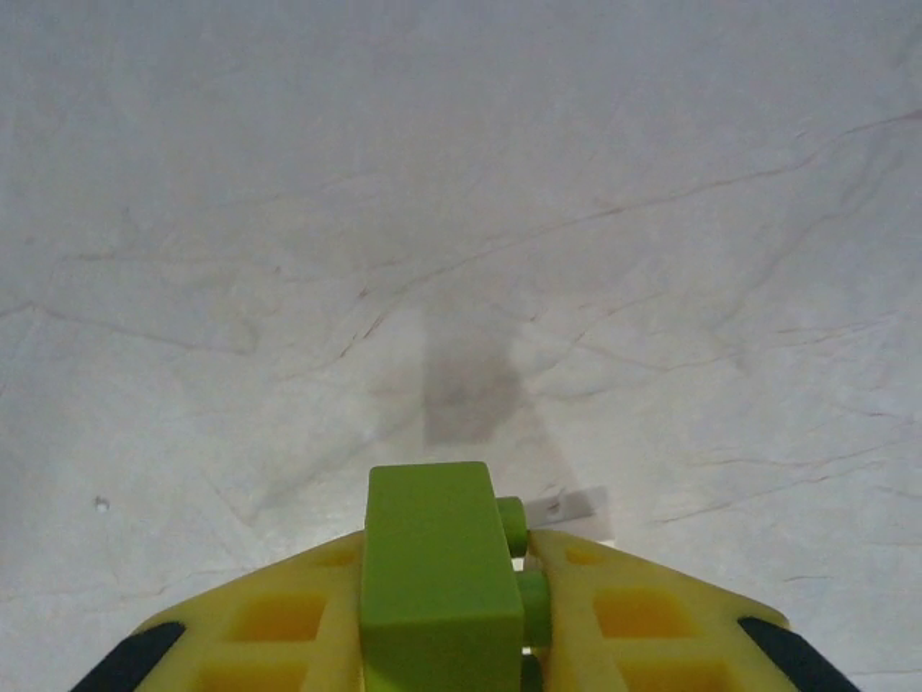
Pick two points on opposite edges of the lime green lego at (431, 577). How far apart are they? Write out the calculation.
Physical size ≈ 1.9 cm
Opposite edges: (362, 577), (515, 577)
Size in the image = 515 - 362 = 153 px
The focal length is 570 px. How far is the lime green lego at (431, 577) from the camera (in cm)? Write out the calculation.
Distance = focal length × physical size / size in the image = 570 × 1.9 / 153 = 7.1 cm
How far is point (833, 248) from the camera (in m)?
0.171
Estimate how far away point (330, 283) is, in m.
0.161
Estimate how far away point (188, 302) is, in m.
0.159
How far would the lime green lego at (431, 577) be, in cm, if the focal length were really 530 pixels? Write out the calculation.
Distance = focal length × physical size / size in the image = 530 × 1.9 / 153 = 6.6 cm
